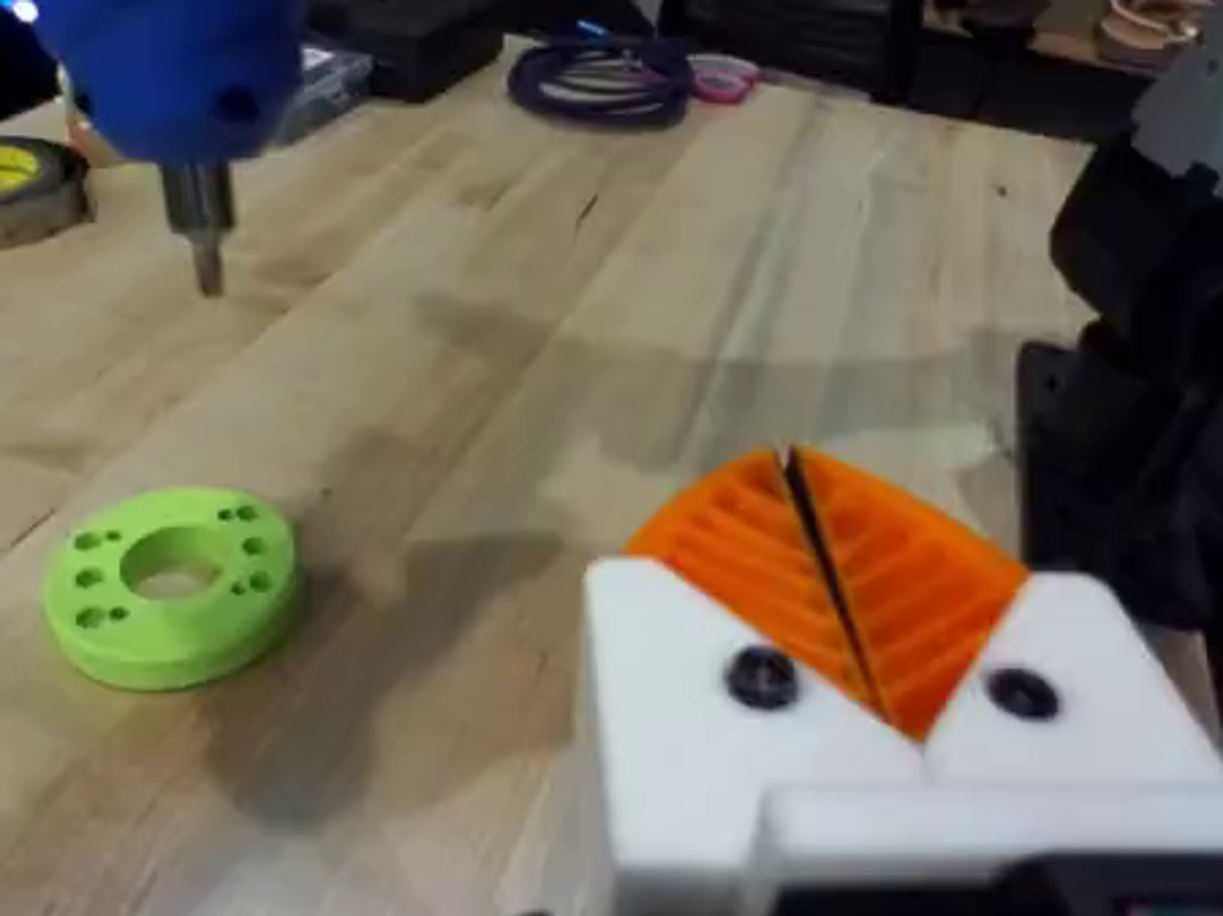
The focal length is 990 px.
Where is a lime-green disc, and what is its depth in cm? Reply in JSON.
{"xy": [194, 542], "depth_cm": 37.5}
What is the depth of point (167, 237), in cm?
59.1
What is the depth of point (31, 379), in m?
0.471
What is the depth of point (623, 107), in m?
0.780
